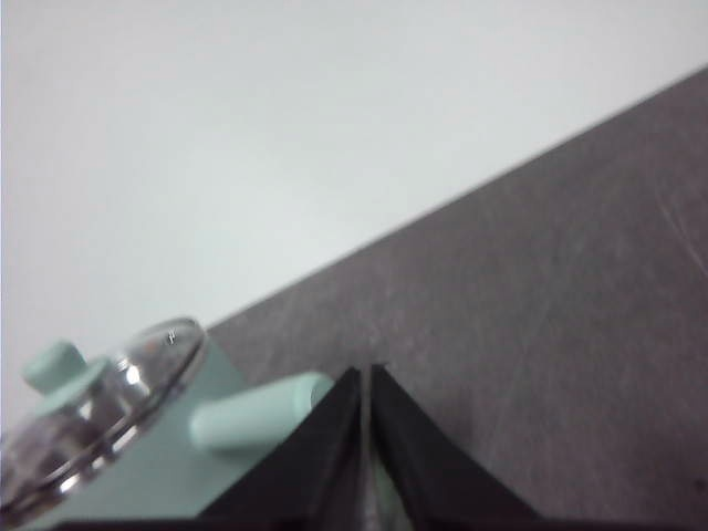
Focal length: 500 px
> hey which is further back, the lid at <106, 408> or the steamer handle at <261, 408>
The lid.
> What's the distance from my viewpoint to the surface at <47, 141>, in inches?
28.6 inches.
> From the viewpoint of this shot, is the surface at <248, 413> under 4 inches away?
No.
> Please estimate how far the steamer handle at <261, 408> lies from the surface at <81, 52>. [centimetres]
64.6 centimetres.
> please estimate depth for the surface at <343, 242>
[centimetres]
77.4 centimetres.
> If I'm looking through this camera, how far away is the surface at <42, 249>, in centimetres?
80.1 centimetres.
